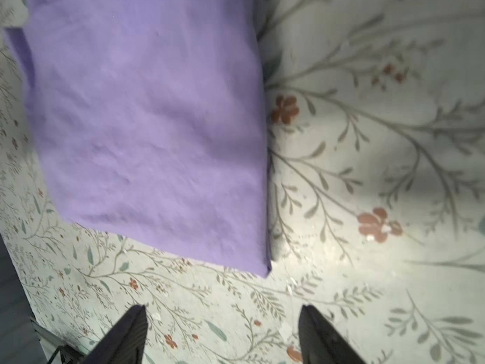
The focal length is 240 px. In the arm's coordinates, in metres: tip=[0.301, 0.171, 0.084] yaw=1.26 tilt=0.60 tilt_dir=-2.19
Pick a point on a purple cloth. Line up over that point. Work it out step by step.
Purple cloth: pixel (136, 54)
Going straight down, the gripper lands at: (283, 236)
Error right in the picture ≈ -0.102 m
Error up in the picture ≈ 0.109 m
Picture right, in the arm's axes = (cos(yaw), sin(yaw)) = (cos(1.26), sin(1.26)) = (0.306, 0.952)
Picture up, in the arm's axes = (-sin(yaw), cos(yaw)) = (-0.952, 0.306)
Move = error right * picture right + error up * picture up = -0.102 * (0.306, 0.952) + 0.109 * (-0.952, 0.306) = (-0.135, -0.064) m
Goal = tip + move = (0.301, 0.171) + (-0.135, -0.064) = (0.166, 0.107) m
Length of the move = sqrt((-0.135)^2 + (-0.064)^2) = 0.149 m
Lined up already (within 0.02 m)? 0.149 >= 0.02, so no
